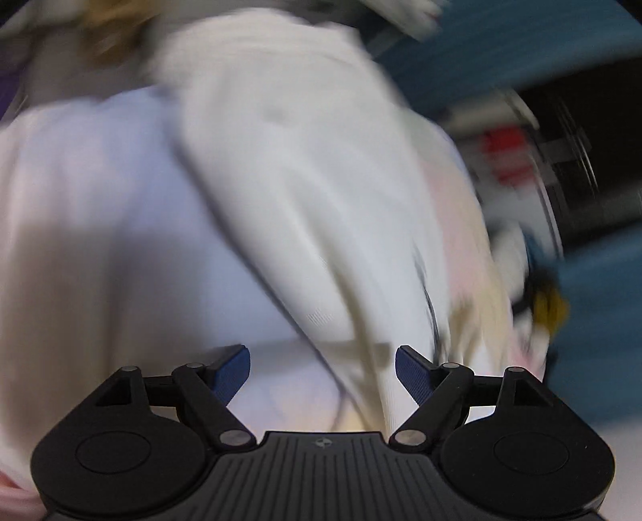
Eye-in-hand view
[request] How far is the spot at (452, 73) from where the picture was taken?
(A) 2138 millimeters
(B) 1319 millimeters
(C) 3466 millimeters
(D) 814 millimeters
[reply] B
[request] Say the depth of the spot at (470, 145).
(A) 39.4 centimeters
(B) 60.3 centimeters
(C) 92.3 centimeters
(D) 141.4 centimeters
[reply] D
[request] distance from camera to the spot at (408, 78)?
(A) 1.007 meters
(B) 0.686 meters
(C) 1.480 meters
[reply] C
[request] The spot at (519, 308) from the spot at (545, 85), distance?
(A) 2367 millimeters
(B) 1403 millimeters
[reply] B
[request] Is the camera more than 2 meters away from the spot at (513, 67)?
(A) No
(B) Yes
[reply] A
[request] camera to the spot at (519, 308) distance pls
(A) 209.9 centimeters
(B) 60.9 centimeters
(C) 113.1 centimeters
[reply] C
